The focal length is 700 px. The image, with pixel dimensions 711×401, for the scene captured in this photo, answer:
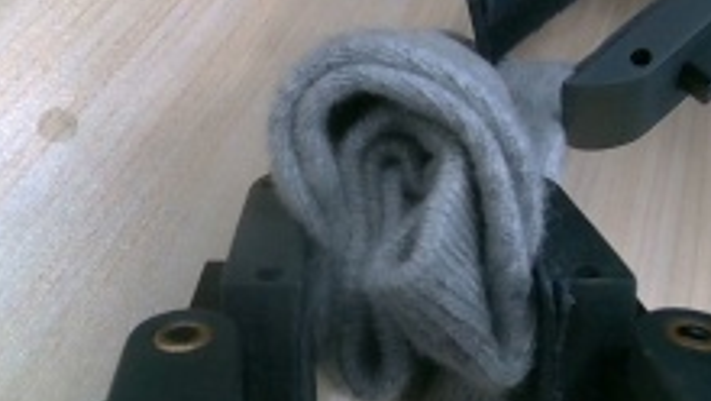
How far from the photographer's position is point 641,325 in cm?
7.0

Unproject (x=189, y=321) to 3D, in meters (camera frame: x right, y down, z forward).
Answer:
(-0.017, 0.012, 0.070)

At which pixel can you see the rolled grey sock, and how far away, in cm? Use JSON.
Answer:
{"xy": [408, 211], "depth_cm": 8.7}

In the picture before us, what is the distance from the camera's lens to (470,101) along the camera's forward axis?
0.274 ft

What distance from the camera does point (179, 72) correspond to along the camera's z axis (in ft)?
0.419

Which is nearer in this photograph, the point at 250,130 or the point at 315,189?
the point at 315,189

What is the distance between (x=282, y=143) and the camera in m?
0.088

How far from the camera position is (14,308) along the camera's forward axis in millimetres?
101

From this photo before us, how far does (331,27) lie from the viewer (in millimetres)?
149

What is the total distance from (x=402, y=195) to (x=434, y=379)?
0.023 m

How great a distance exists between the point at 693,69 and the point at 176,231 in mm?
89

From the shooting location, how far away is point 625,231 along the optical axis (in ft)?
0.549

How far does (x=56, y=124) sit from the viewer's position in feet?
0.372

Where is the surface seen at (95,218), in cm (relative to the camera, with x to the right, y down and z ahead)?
(-4.2, 0.3, 11.1)

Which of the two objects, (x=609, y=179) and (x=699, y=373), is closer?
(x=699, y=373)

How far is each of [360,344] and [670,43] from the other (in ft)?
0.218

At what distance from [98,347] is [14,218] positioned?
0.077 feet

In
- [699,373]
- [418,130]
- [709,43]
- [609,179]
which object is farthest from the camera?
[609,179]
